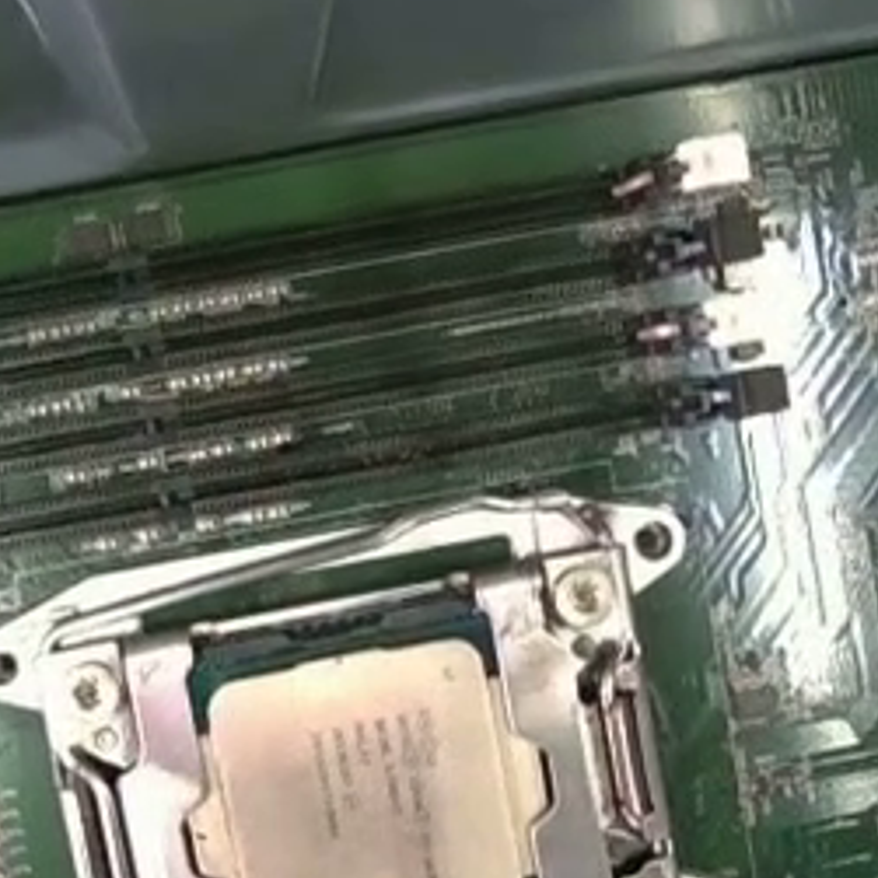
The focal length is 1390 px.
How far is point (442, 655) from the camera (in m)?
0.192
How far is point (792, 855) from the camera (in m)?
0.205
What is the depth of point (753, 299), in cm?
18.5
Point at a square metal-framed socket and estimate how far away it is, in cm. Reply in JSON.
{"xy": [390, 729], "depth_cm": 19.2}
